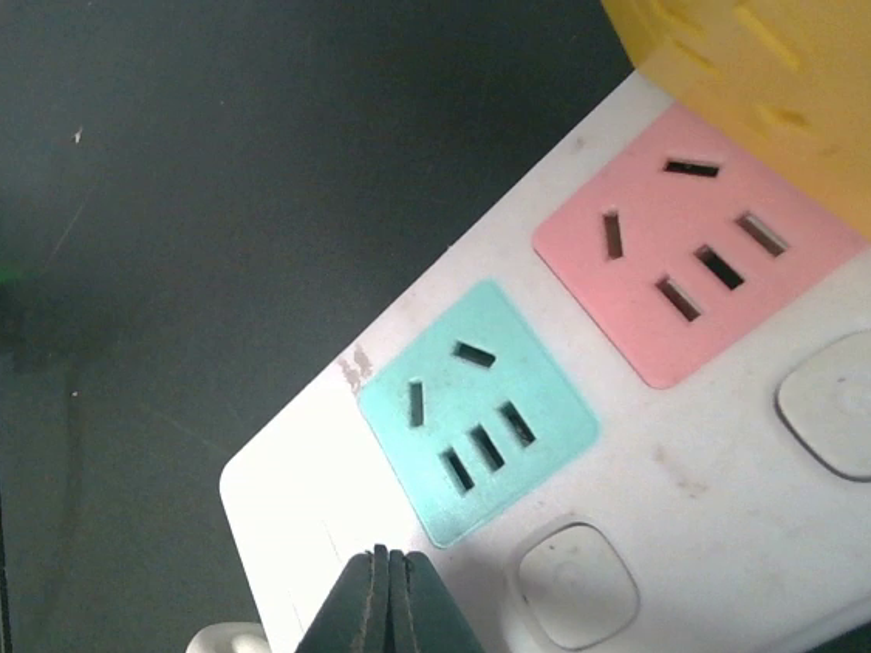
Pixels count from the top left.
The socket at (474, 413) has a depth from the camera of 10cm.
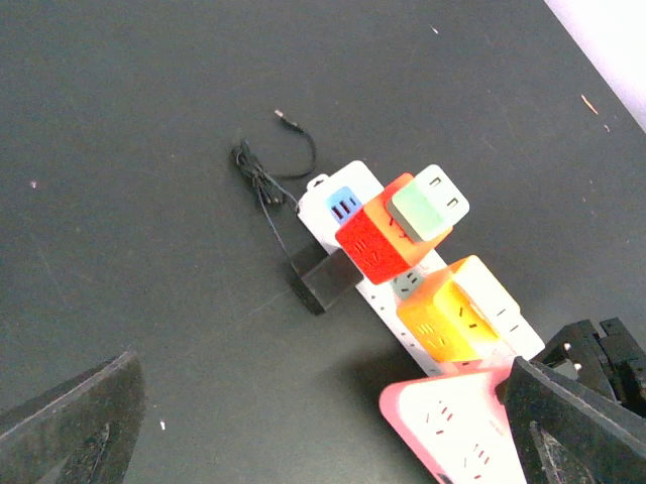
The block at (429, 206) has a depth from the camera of 27cm.
